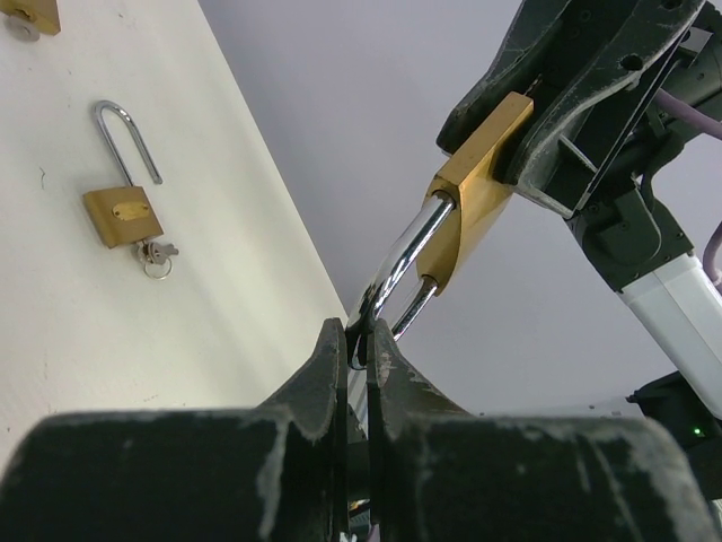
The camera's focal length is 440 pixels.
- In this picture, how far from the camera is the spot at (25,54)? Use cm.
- I'd estimate 33.0 cm.
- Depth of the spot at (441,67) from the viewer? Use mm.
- Approximately 626 mm.
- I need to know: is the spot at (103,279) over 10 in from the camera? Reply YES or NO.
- YES
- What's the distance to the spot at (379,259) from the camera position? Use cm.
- Somewhere near 74.2 cm.
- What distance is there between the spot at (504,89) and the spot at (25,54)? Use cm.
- Best guess: 36.5 cm.
